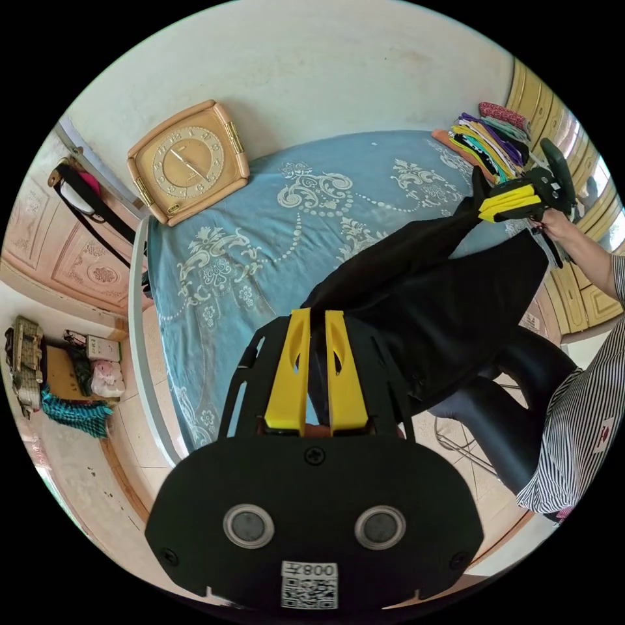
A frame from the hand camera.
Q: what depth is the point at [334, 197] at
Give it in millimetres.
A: Approx. 496 millimetres
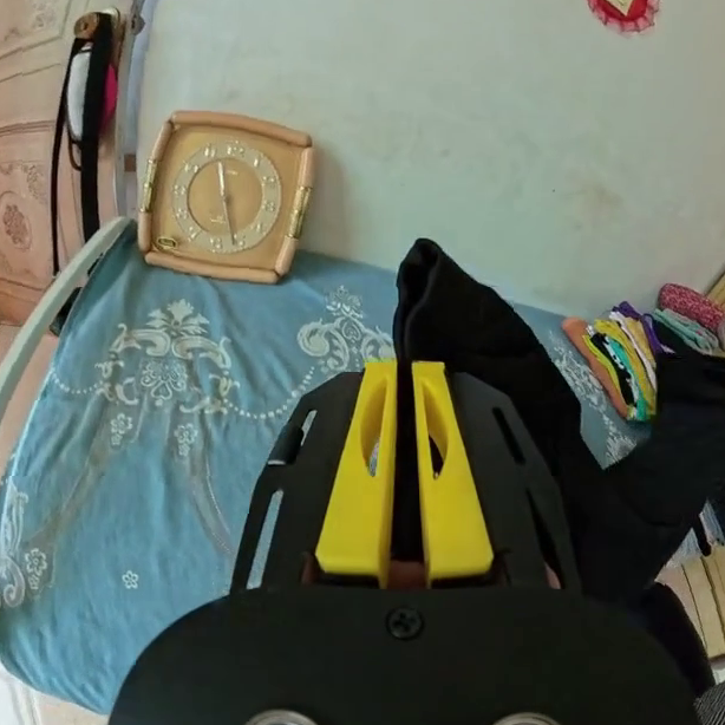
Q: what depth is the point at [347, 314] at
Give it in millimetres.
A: Approx. 816 millimetres
